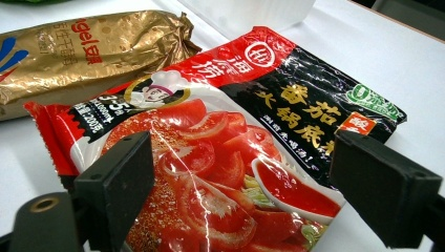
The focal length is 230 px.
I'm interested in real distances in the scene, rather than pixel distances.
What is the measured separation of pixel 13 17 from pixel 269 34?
0.834 feet

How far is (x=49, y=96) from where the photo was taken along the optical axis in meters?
0.144

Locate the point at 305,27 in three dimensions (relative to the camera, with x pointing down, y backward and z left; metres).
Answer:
(-0.128, -0.297, -0.108)

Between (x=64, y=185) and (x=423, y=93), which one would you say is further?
(x=423, y=93)

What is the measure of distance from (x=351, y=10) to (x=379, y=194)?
1.239 ft

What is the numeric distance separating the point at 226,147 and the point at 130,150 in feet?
0.192

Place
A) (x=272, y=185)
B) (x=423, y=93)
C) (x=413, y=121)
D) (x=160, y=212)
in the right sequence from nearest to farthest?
(x=160, y=212), (x=272, y=185), (x=413, y=121), (x=423, y=93)

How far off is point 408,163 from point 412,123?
191 mm

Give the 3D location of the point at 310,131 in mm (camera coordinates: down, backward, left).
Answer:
(4, -155, -61)

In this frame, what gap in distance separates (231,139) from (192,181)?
34 mm

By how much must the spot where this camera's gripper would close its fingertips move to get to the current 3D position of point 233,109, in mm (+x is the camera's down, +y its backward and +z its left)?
(-16, -27, 2)

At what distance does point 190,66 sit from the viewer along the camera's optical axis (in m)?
0.160

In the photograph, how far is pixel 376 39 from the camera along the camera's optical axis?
305 mm

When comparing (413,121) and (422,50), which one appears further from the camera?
(422,50)

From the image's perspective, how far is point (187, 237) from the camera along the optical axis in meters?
0.090

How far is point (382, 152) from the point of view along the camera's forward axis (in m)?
0.071

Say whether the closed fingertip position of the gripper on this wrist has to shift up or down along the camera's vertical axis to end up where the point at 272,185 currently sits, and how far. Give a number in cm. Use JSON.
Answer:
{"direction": "down", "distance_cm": 2.5}

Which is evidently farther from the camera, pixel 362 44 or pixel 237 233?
pixel 362 44

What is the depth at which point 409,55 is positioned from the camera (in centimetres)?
29.0

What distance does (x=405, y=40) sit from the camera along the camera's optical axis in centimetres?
31.4

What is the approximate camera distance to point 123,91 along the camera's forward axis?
13.8cm

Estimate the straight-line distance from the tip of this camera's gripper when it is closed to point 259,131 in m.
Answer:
0.029

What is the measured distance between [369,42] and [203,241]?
32.6 cm

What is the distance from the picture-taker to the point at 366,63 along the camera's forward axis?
0.866 feet

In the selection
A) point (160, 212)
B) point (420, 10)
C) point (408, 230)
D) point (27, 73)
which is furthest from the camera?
point (420, 10)

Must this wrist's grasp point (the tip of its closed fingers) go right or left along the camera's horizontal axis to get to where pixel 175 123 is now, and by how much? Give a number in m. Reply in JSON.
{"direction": "left", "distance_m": 0.033}

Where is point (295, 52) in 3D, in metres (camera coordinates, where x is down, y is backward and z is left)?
(-0.065, -0.199, -0.064)
